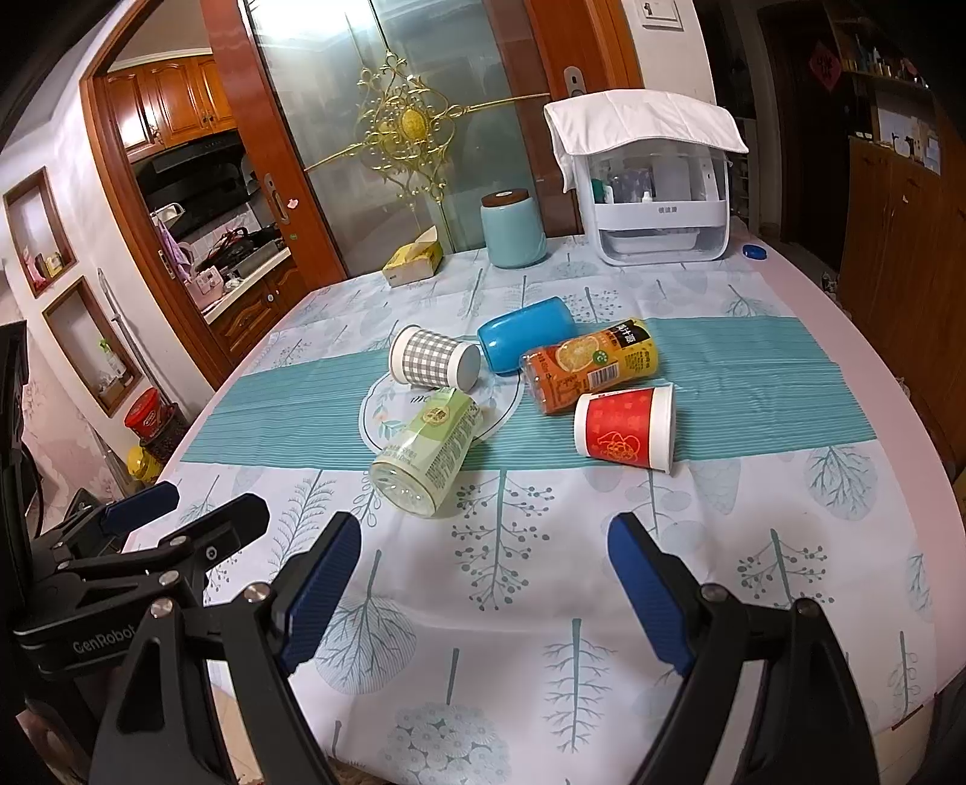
<question>in this photo, which way does the yellow tissue box at (x=414, y=259) have to slide to end up at the blue cap at (x=754, y=252): right or left?</question>
<answer>Right.</answer>
<question>Is the grey-checked paper cup at (x=433, y=357) narrow enough to fit in a gripper that opens to 3 centimetres? (Y/N)</question>
<answer>N.</answer>
<question>Which way across the photo must the blue cap at (x=754, y=252) be dragged so that it reaches the grey-checked paper cup at (x=433, y=357)? Answer right or left.</question>
<answer>Left.</answer>
